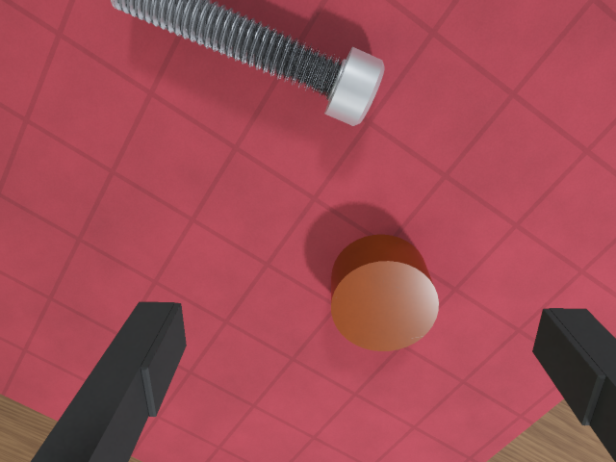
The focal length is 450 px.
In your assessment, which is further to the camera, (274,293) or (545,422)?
(545,422)

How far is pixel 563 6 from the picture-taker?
20.0cm

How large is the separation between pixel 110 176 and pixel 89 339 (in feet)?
0.375

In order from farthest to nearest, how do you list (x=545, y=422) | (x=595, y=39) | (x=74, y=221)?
(x=545, y=422) → (x=74, y=221) → (x=595, y=39)

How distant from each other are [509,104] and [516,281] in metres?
0.100

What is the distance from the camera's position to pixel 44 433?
332 mm

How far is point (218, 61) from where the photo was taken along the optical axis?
218 mm

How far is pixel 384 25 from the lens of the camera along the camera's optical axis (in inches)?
8.17

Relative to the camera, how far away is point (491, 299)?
10.35 inches

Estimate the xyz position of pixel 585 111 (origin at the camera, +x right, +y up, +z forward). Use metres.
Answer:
(0.134, 0.058, 0.218)

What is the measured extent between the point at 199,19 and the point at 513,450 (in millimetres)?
330

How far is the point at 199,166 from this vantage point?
240 millimetres

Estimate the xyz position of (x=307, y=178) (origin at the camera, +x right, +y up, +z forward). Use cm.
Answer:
(0.0, 2.8, 23.9)

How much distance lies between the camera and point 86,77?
224 mm

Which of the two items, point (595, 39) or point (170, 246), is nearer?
point (595, 39)

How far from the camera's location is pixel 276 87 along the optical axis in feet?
0.725

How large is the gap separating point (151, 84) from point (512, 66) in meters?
0.174
